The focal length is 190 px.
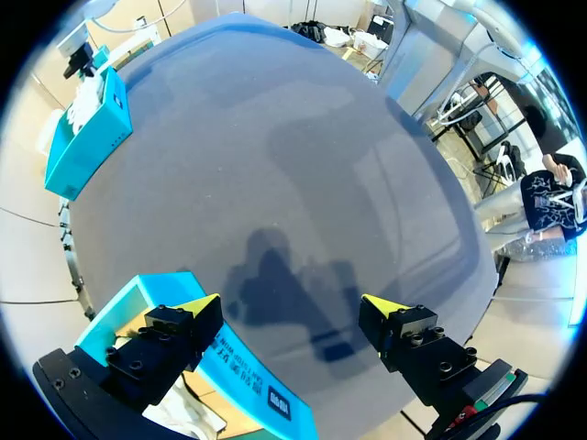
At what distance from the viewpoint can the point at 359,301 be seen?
309 millimetres

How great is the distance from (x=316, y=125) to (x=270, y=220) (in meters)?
0.224

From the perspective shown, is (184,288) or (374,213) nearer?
(184,288)

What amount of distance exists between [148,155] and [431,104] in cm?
102.4

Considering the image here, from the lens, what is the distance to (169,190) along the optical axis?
0.320 meters

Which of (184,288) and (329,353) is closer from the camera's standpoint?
(184,288)

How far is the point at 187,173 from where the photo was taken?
0.329 m

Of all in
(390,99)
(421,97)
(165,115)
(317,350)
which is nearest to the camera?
(317,350)

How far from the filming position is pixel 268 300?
0.300 metres

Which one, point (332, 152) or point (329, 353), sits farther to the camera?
point (332, 152)

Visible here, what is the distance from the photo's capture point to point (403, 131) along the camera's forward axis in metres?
0.386

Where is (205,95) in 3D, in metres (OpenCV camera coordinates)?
(-0.213, -0.318, 0.368)

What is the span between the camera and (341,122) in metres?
0.373

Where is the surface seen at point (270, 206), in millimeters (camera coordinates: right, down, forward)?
(-37, -30, 328)

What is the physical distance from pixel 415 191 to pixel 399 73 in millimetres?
591

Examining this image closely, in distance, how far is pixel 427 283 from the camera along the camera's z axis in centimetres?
32.3

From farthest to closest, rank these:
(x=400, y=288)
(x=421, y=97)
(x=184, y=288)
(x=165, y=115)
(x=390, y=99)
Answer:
(x=421, y=97) → (x=390, y=99) → (x=165, y=115) → (x=400, y=288) → (x=184, y=288)

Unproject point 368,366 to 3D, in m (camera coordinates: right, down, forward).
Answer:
(0.150, 0.280, 0.285)

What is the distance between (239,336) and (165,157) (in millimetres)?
384

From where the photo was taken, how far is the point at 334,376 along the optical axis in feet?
0.913

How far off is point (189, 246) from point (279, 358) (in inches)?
9.99

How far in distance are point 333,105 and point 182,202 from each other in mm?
385

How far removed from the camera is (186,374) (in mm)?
252
